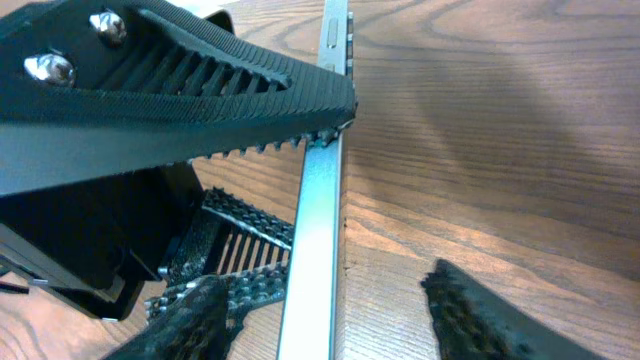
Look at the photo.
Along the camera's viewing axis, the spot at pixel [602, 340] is 195 millimeters out.
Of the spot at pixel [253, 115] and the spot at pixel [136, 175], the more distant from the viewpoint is the spot at pixel [136, 175].
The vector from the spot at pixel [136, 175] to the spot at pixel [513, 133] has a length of 272 millimeters.
